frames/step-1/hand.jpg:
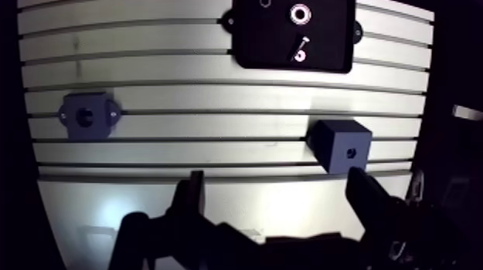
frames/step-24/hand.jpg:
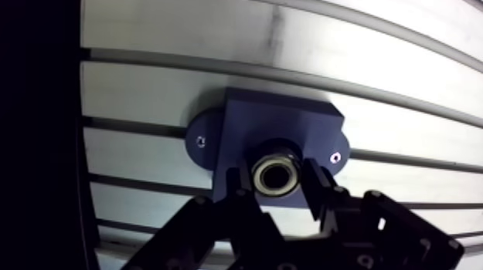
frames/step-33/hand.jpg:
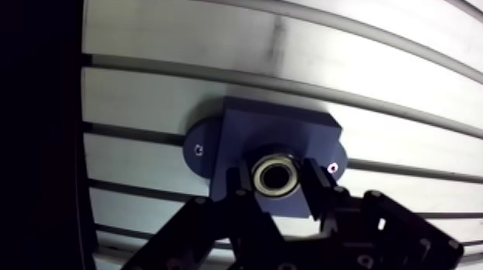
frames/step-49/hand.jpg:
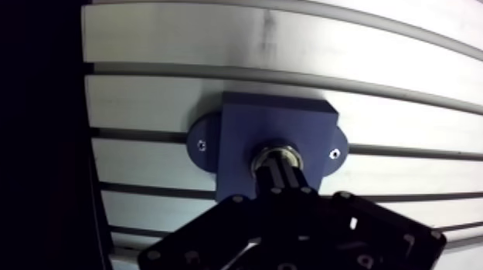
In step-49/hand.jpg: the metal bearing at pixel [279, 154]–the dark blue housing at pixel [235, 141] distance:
1.2 in.
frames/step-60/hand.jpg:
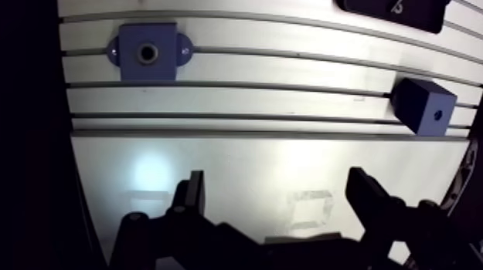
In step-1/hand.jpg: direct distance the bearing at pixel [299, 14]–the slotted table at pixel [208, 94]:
8.0 in.
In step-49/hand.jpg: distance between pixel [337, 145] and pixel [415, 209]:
5.5 in.
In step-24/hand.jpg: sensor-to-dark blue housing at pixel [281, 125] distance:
7.1 in.
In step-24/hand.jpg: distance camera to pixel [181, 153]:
8.3 in.
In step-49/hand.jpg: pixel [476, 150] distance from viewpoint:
9.3 in.
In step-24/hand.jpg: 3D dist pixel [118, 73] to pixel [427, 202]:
12.2 in.
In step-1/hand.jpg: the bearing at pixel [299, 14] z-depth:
17.7 in.
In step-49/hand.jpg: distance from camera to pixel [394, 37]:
7.3 in.
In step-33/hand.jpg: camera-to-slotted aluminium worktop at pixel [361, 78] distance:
7.6 in.
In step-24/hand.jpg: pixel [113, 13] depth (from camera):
6.4 in.
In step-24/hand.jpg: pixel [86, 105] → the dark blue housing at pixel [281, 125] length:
5.3 in.
